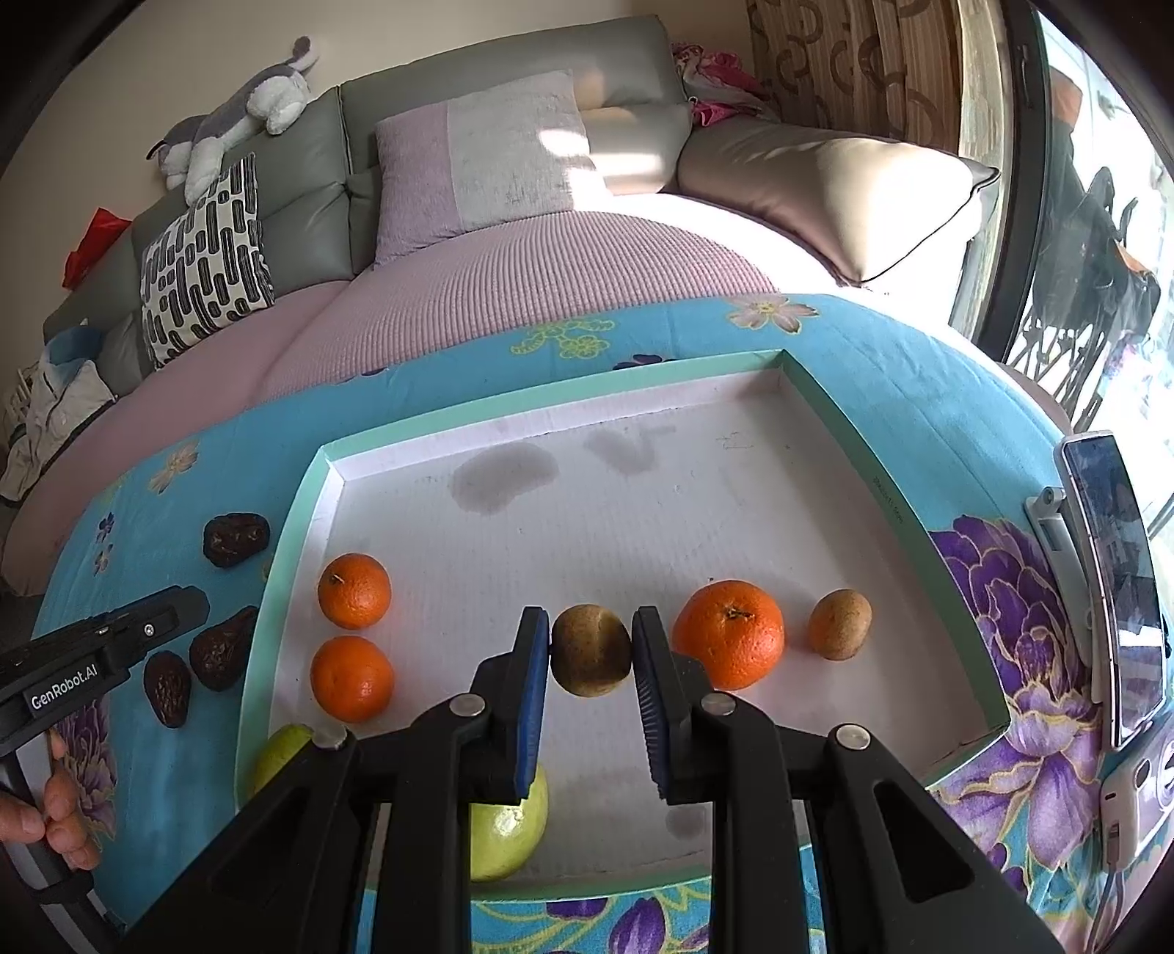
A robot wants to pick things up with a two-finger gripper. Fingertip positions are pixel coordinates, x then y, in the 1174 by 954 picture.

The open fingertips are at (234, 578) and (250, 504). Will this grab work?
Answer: Yes

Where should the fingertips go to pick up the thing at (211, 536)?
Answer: [[227, 580], [245, 507]]

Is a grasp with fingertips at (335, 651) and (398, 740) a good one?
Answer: Yes

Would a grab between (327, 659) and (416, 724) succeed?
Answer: Yes

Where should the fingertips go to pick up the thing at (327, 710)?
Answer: [[312, 652], [450, 696]]

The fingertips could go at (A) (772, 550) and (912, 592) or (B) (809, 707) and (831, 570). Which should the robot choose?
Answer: B

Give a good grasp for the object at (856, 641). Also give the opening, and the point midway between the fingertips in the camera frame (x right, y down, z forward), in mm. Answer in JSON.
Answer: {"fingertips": [[787, 600], [874, 671]], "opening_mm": 47, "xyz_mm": [95, 51, 150]}

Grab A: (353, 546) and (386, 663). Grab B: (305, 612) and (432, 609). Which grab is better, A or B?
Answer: B

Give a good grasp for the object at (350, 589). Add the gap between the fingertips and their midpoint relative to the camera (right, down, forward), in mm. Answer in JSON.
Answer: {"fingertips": [[326, 647], [404, 559]], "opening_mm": 58, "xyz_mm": [-104, 46, 190]}

